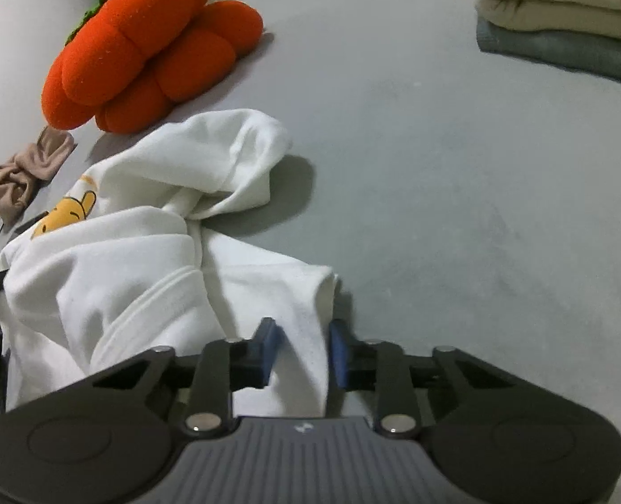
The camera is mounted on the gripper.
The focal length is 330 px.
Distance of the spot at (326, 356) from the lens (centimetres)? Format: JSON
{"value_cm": 13.1}
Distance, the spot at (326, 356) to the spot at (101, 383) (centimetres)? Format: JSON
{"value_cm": 8.8}
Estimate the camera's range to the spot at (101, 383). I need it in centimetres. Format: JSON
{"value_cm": 6.6}
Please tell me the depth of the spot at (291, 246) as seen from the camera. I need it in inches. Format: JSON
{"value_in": 8.2}
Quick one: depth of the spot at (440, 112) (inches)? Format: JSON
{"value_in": 8.9}
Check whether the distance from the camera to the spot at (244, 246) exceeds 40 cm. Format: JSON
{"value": false}
